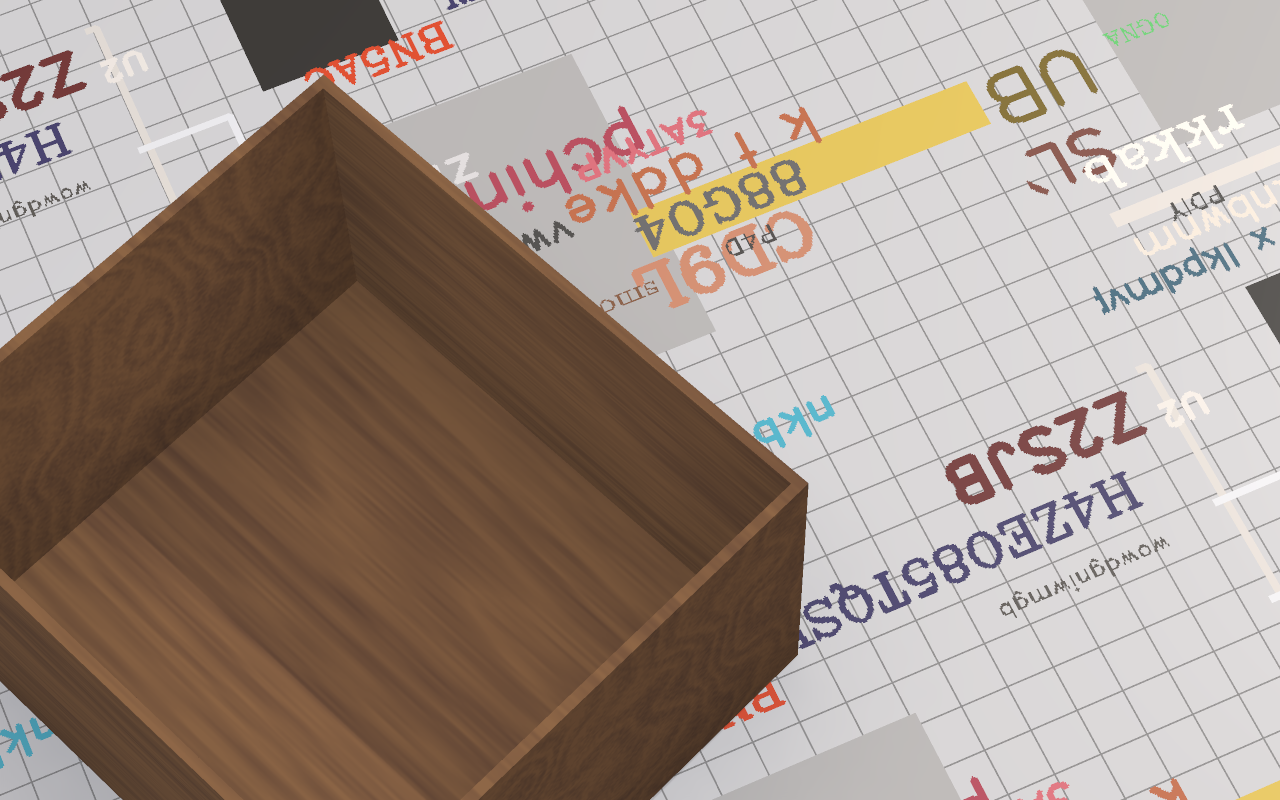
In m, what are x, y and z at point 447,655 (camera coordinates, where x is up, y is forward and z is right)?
(-0.054, 0.742, -0.041)

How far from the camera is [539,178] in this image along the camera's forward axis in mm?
799

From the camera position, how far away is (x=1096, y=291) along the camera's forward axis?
0.783 m

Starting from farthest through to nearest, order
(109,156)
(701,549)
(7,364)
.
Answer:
(109,156) > (701,549) > (7,364)

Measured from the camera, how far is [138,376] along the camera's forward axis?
2.406 feet

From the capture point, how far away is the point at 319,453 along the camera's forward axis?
0.764 m

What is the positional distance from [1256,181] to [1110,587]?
0.108m

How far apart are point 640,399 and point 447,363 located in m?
0.085

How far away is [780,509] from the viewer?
26.30 inches

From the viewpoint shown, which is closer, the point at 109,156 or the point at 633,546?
the point at 633,546

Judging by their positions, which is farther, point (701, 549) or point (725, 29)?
point (725, 29)

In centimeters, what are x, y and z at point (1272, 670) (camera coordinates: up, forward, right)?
(-5.7, 74.0, 13.3)

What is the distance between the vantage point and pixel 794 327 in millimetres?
780

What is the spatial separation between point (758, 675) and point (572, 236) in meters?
0.119

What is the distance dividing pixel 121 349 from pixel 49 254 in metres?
0.080

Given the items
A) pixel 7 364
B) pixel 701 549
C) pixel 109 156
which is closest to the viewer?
pixel 7 364

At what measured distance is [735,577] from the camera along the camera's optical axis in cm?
67.4

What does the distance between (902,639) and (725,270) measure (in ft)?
0.319

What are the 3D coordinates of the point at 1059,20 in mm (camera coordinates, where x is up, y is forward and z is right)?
(88, 816, 97)

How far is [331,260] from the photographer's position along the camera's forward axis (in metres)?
0.767

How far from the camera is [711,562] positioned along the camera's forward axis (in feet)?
2.175

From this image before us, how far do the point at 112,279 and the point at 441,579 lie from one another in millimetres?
102

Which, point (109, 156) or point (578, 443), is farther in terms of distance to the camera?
point (109, 156)
